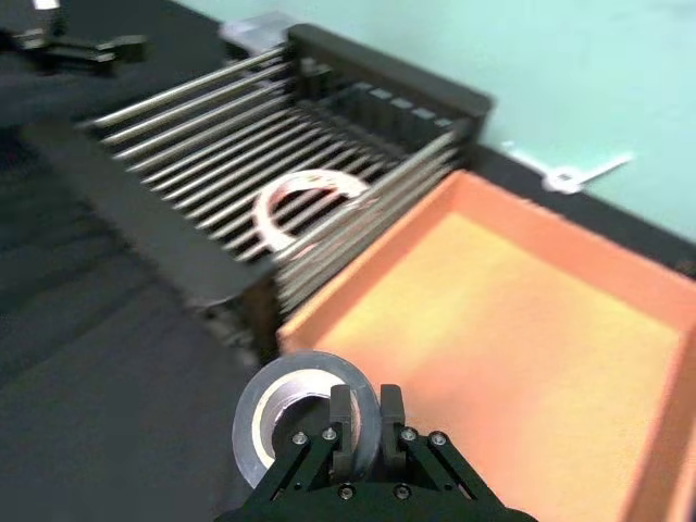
Does the surface at (70, 464) fall at a range of less than 40 centimetres from the camera? yes
Find the distance between the surface at (70, 464) and the surface at (60, 215). I need it in cm. 21.6 centimetres
depth from camera for the surface at (612, 473)
I need it in cm. 23.0 centimetres
Looking at this photo, is the surface at (60, 215) or the surface at (355, 342) farther from where the picture was taken? the surface at (60, 215)
Compare the surface at (560, 233) with the surface at (64, 414): which one is closer to the camera? the surface at (64, 414)
Report the depth value at the surface at (176, 336). I need it in cm. 28.0 centimetres
